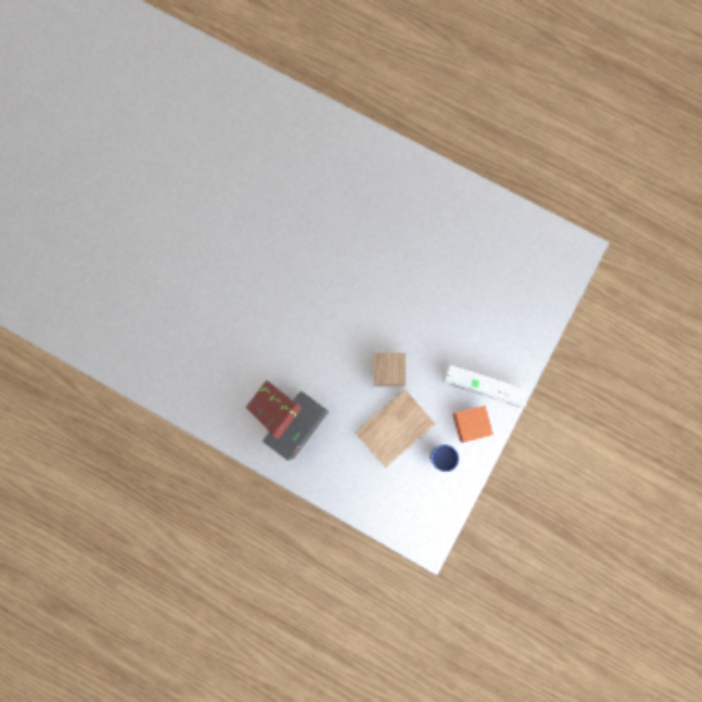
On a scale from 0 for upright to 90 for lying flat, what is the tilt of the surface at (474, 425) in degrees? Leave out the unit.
90
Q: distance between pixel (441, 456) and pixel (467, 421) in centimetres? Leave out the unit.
8.6
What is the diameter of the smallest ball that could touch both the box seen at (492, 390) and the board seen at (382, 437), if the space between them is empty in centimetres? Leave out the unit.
5.9
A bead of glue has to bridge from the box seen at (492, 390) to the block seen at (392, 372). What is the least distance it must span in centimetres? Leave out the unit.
6.9
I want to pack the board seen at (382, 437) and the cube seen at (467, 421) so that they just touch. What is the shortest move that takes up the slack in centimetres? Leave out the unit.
3.4
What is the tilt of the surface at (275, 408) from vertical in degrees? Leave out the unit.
36
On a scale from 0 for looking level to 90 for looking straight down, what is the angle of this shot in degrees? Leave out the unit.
82
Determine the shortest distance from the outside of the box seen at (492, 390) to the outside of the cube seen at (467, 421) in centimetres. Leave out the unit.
1.9
